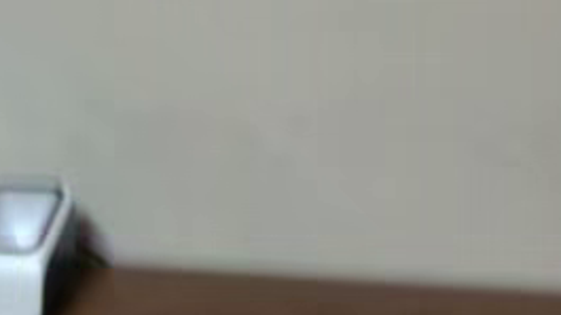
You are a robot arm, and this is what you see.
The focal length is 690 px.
Prompt: How far is the pale wall at (x=250, y=56) to the surface at (x=363, y=189)?
Response: 0.156 meters

Prompt: How far off is the surface at (x=58, y=242) from the surface at (x=534, y=246)?
Response: 0.413 meters

Prompt: Estimate depth: the pale wall at (x=250, y=56).
Response: 0.592 meters

Prompt: depth of the surface at (x=58, y=242)
Response: 0.571 meters

Prompt: What distance separates the surface at (x=460, y=13) from the camera?
Response: 0.576 meters

Prompt: Estimate the camera's range to the surface at (x=386, y=208).
Response: 0.630 meters

Prompt: Is the surface at (x=504, y=119) more than 0.3 meters from where the picture was taken?
Response: yep

